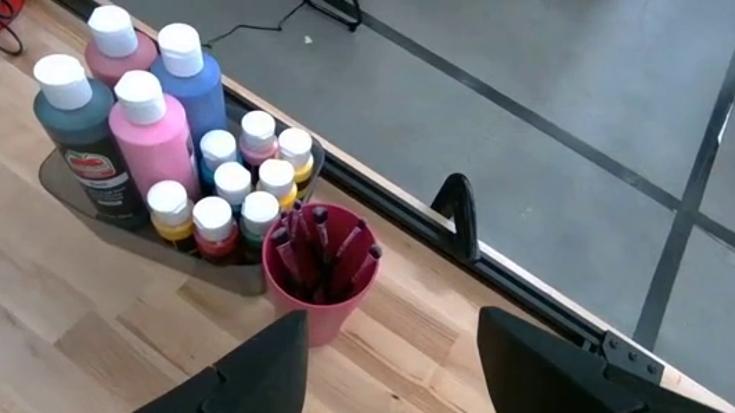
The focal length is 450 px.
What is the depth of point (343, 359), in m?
0.395
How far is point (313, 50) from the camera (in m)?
1.773
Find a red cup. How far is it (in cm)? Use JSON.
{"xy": [327, 315], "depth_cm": 29.9}
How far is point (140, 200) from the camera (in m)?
0.380
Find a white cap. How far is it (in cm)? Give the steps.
Pixel: (60, 72)
Edge pixels: (42, 92), (83, 71)
Size in the image = √((83 − 42)² + (92 − 71)²) = 46 px
True size ≈ 2.8 cm
Distance = focal length × true size ÷ size in the image = 450 × 2.8 ÷ 46 = 27.4 cm
